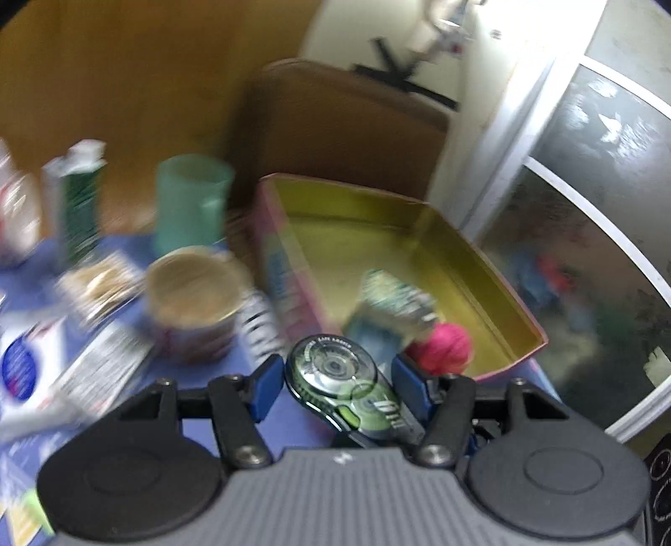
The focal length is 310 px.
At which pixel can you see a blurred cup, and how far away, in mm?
(193,303), 215 mm

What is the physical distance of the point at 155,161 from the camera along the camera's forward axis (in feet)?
1.07

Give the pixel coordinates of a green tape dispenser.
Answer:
(342,382)

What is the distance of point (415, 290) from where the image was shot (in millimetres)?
311

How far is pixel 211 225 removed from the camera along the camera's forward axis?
29.0 cm

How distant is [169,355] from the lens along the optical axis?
218 millimetres

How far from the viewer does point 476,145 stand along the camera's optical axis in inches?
22.38

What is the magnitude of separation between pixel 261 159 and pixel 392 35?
0.26m

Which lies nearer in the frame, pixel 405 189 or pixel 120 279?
pixel 120 279

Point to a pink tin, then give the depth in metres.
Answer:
(281, 251), 0.288 metres

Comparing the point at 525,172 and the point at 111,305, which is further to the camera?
the point at 525,172

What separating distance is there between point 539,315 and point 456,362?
403mm

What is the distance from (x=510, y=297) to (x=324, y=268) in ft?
0.87

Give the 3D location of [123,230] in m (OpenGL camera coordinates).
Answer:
(-0.282, 0.073, -0.322)

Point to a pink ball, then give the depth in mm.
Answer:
(446, 346), 289 mm

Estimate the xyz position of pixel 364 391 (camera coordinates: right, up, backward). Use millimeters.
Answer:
(9, -44, -127)

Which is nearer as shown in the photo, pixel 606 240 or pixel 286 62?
pixel 286 62

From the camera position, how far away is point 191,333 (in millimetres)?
206

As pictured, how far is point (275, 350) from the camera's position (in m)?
0.27

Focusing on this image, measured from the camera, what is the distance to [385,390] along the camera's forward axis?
0.13 m

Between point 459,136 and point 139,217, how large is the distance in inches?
22.79
